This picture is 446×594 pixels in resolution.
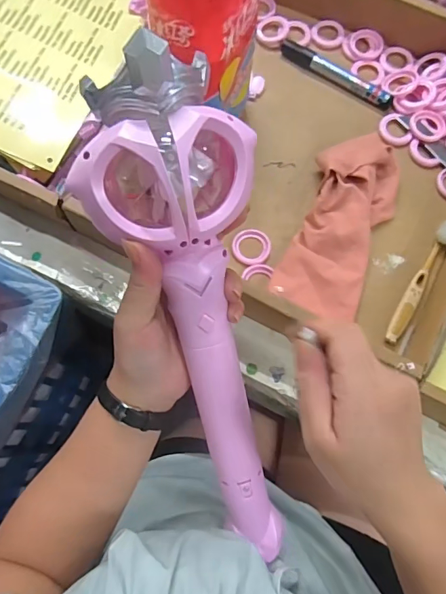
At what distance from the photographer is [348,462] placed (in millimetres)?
239

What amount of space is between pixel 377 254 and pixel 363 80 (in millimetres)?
199

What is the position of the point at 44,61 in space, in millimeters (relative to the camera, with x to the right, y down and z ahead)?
(-177, -230, 459)

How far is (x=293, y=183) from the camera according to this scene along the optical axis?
1.564 ft

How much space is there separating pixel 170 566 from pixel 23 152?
37.7 cm

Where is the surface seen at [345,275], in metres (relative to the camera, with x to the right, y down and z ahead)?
(0.115, -0.019, 0.429)

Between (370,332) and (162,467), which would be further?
(162,467)

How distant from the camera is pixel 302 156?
48.8 centimetres

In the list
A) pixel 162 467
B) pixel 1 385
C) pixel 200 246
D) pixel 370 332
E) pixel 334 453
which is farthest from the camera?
pixel 162 467

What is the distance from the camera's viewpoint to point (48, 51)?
464 mm

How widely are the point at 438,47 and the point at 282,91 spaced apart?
17.4 centimetres

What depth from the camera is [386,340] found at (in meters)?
0.42

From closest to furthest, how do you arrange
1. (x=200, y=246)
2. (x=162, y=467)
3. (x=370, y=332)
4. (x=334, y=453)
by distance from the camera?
(x=334, y=453) → (x=200, y=246) → (x=370, y=332) → (x=162, y=467)

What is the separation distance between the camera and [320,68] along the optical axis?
1.696ft

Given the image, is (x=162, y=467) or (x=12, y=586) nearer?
(x=12, y=586)

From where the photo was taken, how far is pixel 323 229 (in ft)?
1.45

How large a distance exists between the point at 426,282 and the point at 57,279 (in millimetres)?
357

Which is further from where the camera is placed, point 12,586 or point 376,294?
point 376,294

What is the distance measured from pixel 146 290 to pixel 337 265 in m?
0.23

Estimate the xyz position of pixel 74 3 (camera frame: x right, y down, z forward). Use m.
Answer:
(-0.155, -0.301, 0.488)

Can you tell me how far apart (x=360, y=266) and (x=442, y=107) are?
0.681ft

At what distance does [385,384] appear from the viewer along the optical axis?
247mm

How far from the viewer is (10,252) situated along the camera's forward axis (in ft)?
1.44
